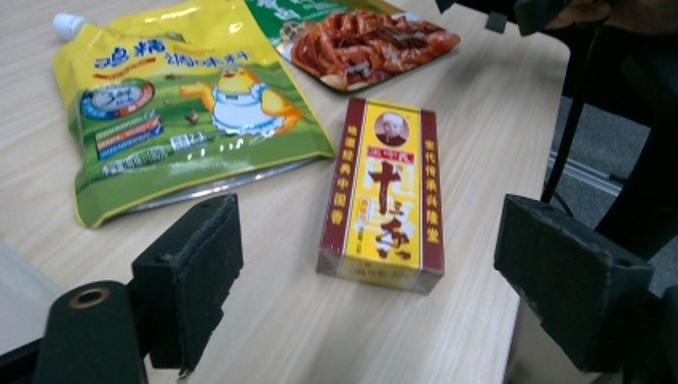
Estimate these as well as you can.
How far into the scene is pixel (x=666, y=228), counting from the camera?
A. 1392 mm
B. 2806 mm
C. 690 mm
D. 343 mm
D
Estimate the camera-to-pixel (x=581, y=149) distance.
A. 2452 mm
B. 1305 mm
B
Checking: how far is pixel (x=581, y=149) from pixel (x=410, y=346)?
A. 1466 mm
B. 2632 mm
A
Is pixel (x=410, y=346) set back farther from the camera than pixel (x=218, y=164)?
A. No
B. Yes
A
